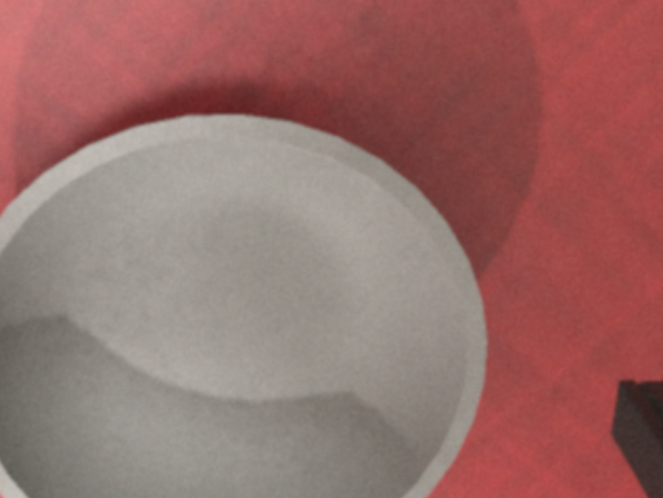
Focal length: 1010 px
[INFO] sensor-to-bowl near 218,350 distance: 166 millimetres
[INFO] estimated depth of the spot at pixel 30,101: 150 millimetres
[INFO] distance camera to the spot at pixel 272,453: 174 millimetres
